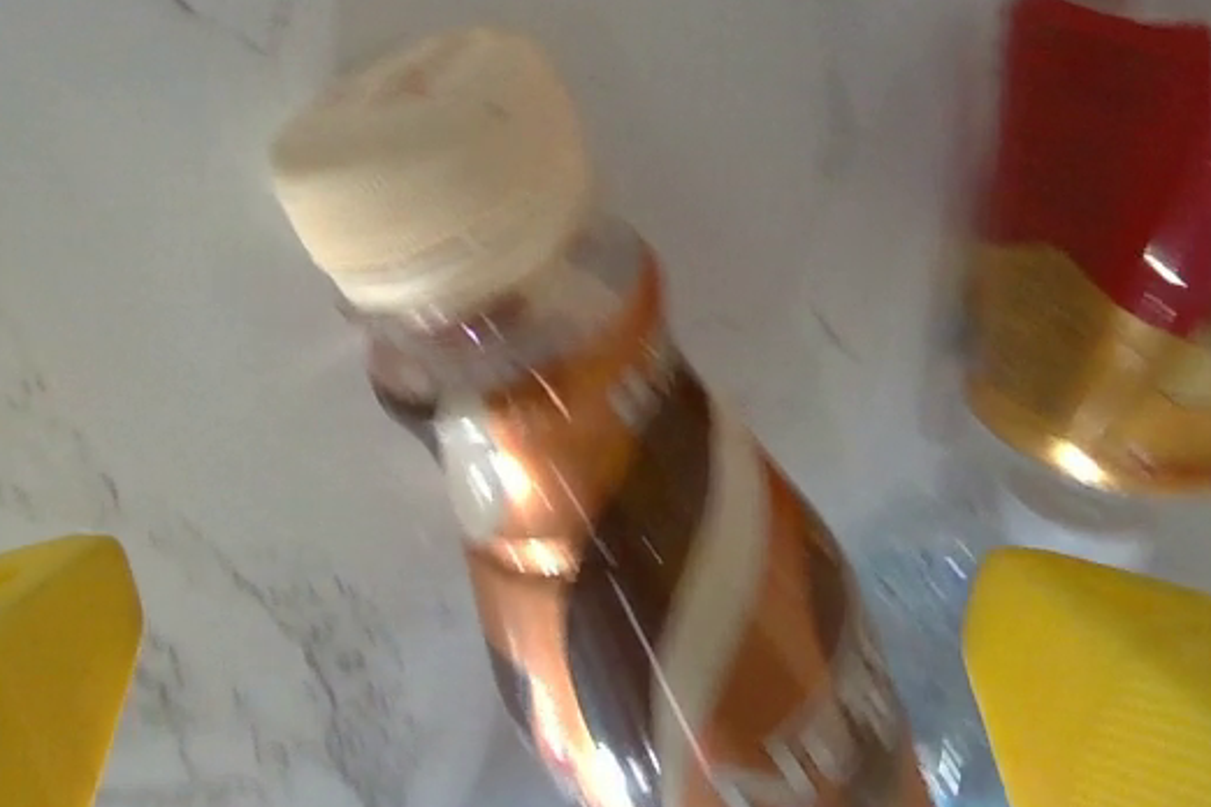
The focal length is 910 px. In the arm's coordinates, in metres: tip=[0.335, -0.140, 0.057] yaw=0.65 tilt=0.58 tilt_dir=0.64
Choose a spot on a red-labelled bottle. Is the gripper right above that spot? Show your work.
Red-labelled bottle: at (1110, 212)
Spot straight below the gripper: (501, 528)
Offset right in the picture ≈ 0.114 m
Offset up in the picture ≈ 0.013 m
Picture right, in the arm's axes = (cos(yaw), sin(yaw)) = (cos(0.65), sin(0.65)) = (0.796, 0.605)
Picture up, in the arm's axes = (-sin(yaw), cos(yaw)) = (-0.605, 0.796)
Move = offset right × picture right + offset up × picture up = 0.114 × (0.796, 0.605) + 0.013 × (-0.605, 0.796) = (0.083, 0.079) m
Goal = tip + move = (0.335, -0.140) + (0.083, 0.079) = (0.418, -0.061) m
Length of the move = √(0.083² + 0.079²) = 0.115 m
Lined up (within 0.02 m)? 0.115 ≥ 0.02, so no
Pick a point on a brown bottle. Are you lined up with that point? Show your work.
Brown bottle: at (660, 557)
Spot straight below the gripper: (501, 528)
Offset right in the picture ≈ 0.016 m
Offset up in the picture ≈ -0.006 m
Picture right, in the arm's axes = (cos(yaw), sin(yaw)) = (cos(0.65), sin(0.65)) = (0.796, 0.605)
Picture up, in the arm's axes = (-sin(yaw), cos(yaw)) = (-0.605, 0.796)
Move = offset right × picture right + offset up × picture up = 0.016 × (0.796, 0.605) + (-0.006) × (-0.605, 0.796) = (0.016, 0.005) m
Goal = tip + move = (0.335, -0.140) + (0.016, 0.005) = (0.351, -0.135) m
Length of the move = √(0.016² + 0.005²) = 0.017 m
Lined up (within 0.02 m)? 0.017 < 0.02, so yes
